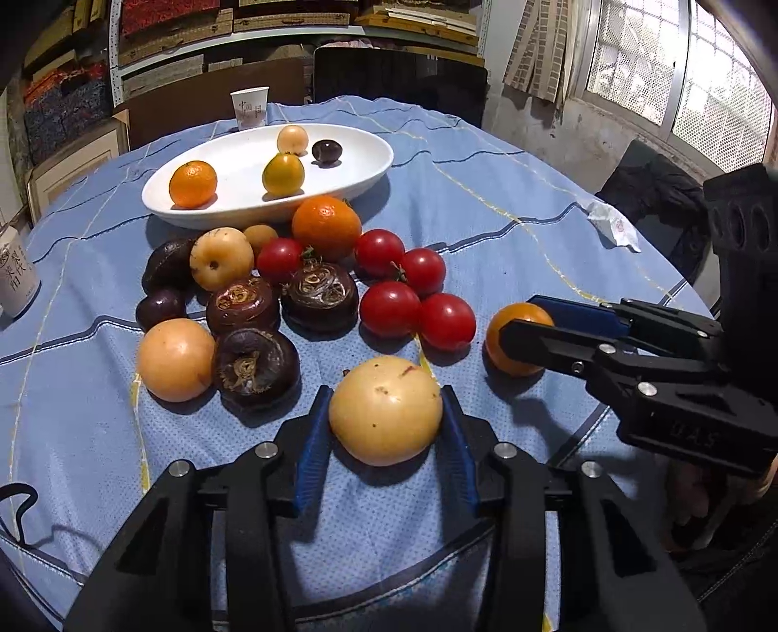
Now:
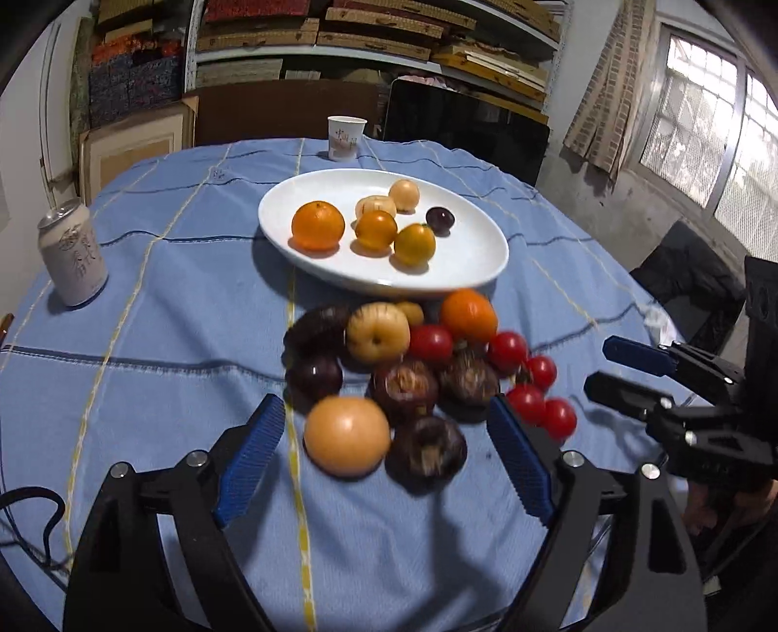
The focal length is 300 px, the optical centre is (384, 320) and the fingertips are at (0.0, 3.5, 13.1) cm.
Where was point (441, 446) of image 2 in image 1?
[257, 358]
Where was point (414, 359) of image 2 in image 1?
[252, 276]
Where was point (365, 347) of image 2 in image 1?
[205, 273]
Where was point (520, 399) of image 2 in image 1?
[381, 296]
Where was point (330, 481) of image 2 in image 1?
[164, 411]
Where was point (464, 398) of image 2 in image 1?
[302, 305]
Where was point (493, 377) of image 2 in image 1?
[348, 279]
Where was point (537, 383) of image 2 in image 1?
[412, 279]
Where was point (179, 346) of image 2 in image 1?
[80, 320]
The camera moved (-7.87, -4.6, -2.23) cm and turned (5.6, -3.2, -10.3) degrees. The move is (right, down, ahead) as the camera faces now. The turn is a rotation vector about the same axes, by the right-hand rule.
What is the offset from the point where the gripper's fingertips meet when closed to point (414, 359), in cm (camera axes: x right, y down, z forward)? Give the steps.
Match in image 1: (252, 276)
Lens distortion: small
Without the rotation = (252, 276) rotated by (-5.6, 3.2, 10.3) degrees = (280, 286)
Parallax in x = 280 - 414 = -134 px
Pixels from centre = 280 - 384 = -104 px
Depth = (focal length · move right - pixels from centre · move ahead) / parallax = (300 · (-7.87) - (-104) · (-2.23)) / (-134) = (-2361 - 231.92) / (-134) = -2592.92 / (-134) = 19.4 cm
Right of the camera = (x - centre x) · depth / focal length = (414 - 384) · 19.4 / 300 = 1.9 cm
Down from the camera = (y - centre y) · depth / focal length = (359 - 320) · 19.4 / 300 = 2.5 cm
From the fingertips = (right, down, depth) - fingertips = (1.9, 2.5, 19.4) - (0.0, 3.5, 13.1) = (1.9, -1.0, 6.3) cm
Between the fingers? no
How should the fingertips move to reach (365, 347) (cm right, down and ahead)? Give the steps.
Match in image 1: (205, 273)
Lens distortion: too large to triangulate
Depth ≈ 17.9 cm
Right of the camera = (x - centre x) · depth / focal length = (365 - 384) · 17.9 / 300 = -1.1 cm
Down from the camera = (y - centre y) · depth / focal length = (347 - 320) · 17.9 / 300 = 1.6 cm
From the fingertips = (right, down, depth) - fingertips = (-1.1, 1.6, 17.9) - (0.0, 3.5, 13.1) = (-1.1, -1.9, 4.8) cm
Between the fingers? no
